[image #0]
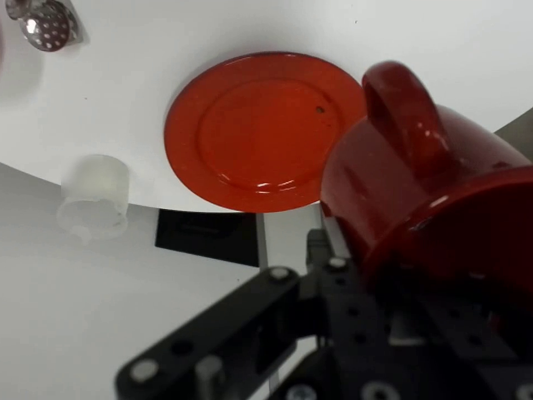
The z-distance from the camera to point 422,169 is 0.127 m.
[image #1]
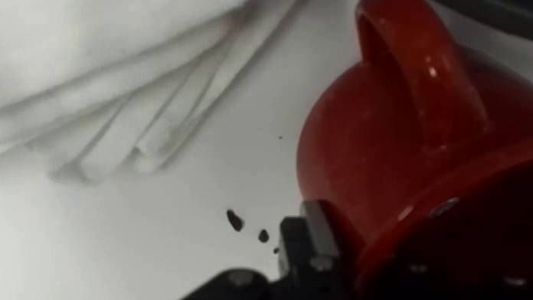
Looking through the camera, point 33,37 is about 0.153 m away.
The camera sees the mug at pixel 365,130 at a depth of 0.156 m.
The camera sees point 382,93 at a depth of 0.161 m.
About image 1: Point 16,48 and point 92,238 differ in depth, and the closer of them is point 16,48.
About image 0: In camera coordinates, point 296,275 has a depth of 0.123 m.
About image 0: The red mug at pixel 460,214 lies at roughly 0.200 m from the camera.
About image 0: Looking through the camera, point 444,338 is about 0.091 m away.
